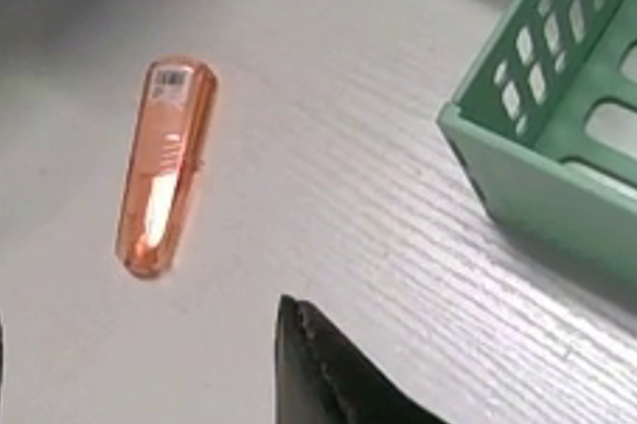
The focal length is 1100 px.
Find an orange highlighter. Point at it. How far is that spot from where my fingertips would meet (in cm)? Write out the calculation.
Where the fingertips would meet: pixel (136, 327), depth ≈ 14.9 cm
Orange highlighter: pixel (178, 82), depth ≈ 42.8 cm
Ahead = object depth - fingertip depth = 42.8 - 14.9 = 27.9 cm
Right of the fingertips ≈ 0.4 cm
Down from the fingertips ≈ -6.4 cm
Straight-line distance = √(ahead² + right² + down²) = √(27.9² + 0.4² + (-6.4)²) = 28.6 cm
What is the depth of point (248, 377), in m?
0.394
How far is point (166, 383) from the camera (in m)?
0.407
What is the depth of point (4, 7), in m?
0.493
